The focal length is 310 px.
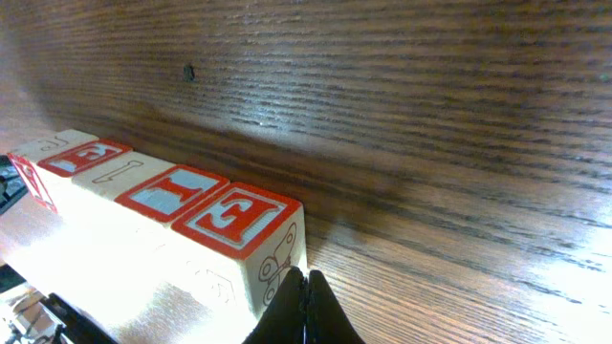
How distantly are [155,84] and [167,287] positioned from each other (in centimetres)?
14.3

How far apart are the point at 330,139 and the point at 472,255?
0.046 meters

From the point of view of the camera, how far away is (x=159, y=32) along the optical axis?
0.326 feet

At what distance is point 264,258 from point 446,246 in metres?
0.048

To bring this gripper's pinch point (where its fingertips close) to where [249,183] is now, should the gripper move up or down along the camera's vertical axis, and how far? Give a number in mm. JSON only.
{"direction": "up", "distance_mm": 30}

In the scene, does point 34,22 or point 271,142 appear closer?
point 271,142

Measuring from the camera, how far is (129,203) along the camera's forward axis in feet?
0.340

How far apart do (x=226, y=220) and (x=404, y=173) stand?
0.053m

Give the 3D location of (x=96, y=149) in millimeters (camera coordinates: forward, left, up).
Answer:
(144, 97, 10)

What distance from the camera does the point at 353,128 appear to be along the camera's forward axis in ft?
0.255

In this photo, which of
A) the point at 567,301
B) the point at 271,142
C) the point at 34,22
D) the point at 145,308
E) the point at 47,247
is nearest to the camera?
the point at 567,301

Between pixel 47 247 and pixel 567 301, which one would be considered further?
pixel 47 247

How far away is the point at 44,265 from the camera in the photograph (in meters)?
0.436

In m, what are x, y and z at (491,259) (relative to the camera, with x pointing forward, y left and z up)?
(0.073, -0.045, -0.021)

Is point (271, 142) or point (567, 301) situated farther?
point (271, 142)

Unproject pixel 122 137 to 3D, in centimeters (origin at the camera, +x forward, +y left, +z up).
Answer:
(14.4, 8.4, 1.6)

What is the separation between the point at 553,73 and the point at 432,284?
0.195ft

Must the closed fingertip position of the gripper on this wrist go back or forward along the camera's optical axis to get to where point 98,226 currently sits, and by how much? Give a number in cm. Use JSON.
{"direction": "forward", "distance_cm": 2.8}

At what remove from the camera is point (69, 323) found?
46.8cm

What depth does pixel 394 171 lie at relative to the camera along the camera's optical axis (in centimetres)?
7.7

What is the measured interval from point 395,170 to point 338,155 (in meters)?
0.015

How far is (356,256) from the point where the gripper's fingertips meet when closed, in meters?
0.019

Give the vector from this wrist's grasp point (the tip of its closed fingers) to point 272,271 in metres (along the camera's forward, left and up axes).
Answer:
(-0.004, 0.009, 0.005)

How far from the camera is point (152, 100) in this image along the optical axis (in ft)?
0.389

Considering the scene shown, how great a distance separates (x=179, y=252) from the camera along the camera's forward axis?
0.094m

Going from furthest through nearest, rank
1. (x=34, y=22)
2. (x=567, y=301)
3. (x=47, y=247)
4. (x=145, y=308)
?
1. (x=47, y=247)
2. (x=145, y=308)
3. (x=34, y=22)
4. (x=567, y=301)

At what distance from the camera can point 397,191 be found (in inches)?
3.11
